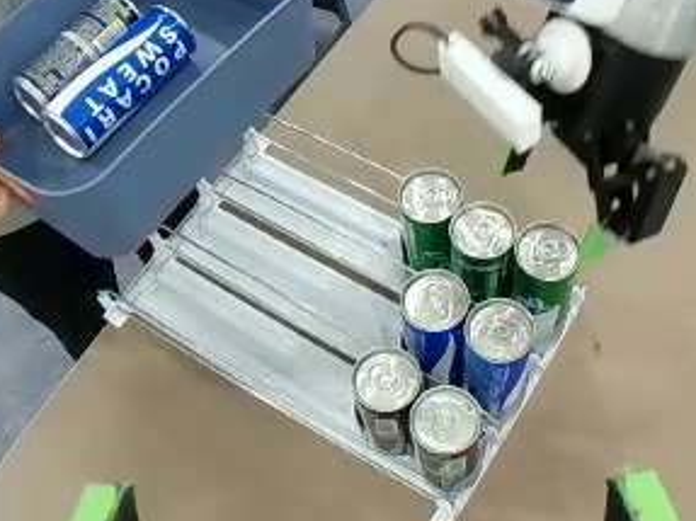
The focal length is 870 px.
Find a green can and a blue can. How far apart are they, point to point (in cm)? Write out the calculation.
Green can: at (481, 228), depth ≈ 66.9 cm
Blue can: at (158, 44), depth ≈ 67.8 cm
Offset across the image ≈ 29.5 cm
Depth offset = 67.8 − 66.9 = 0.9 cm
Total distance = √(offset across the image² + depth offset²) = √(29.5² + 0.9²) = 29.5 cm
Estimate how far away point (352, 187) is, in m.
0.866
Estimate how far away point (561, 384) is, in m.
0.746
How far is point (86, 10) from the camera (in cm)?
71.1
